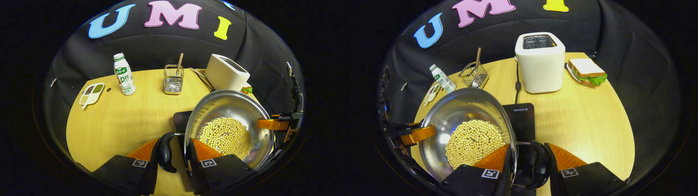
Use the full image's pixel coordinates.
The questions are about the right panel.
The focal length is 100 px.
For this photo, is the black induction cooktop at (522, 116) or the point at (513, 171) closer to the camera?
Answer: point at (513, 171)
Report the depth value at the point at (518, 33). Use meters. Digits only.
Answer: 0.522
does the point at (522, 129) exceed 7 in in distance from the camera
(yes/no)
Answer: yes
